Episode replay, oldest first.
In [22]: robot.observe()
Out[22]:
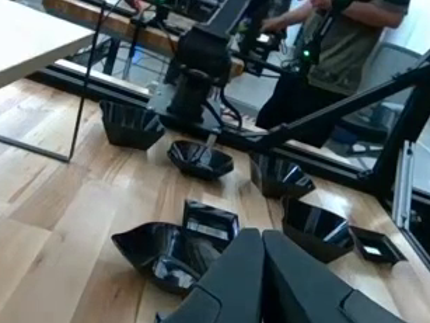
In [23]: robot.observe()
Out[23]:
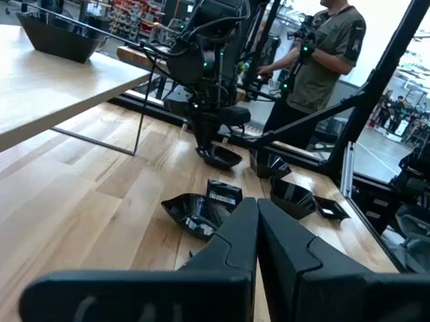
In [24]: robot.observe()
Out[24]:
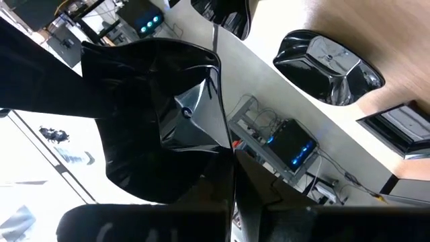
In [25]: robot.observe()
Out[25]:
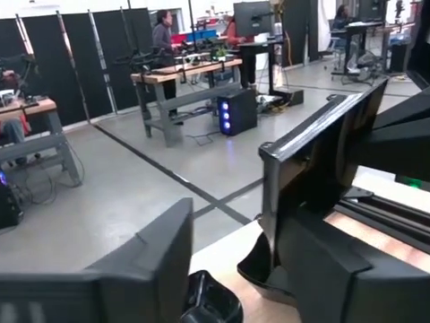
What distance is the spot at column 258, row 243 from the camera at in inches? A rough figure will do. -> 12 inches
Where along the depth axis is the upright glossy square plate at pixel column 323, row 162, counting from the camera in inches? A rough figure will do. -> 4 inches
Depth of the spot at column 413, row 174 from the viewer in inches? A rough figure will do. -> 5 inches
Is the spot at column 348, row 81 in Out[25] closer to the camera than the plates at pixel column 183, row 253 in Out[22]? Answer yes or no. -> no
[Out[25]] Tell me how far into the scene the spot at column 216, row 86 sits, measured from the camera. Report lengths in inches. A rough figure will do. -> 150 inches
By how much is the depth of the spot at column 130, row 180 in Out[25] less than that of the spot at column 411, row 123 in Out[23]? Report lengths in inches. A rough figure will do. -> 24 inches
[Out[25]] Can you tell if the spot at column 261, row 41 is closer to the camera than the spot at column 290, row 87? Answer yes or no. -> yes
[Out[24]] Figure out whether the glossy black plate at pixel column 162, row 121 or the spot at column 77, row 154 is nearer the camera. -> the glossy black plate at pixel column 162, row 121
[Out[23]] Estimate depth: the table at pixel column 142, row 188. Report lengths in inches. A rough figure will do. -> 18 inches
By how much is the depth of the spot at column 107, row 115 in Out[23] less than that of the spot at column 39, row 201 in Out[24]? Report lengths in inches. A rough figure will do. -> 60 inches
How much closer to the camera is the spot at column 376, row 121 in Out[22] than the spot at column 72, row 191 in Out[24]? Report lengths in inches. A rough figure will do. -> 60 inches
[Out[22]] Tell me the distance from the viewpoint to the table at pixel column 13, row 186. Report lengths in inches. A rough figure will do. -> 18 inches
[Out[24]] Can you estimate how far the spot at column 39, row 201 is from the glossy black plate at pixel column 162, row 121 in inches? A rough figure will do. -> 113 inches
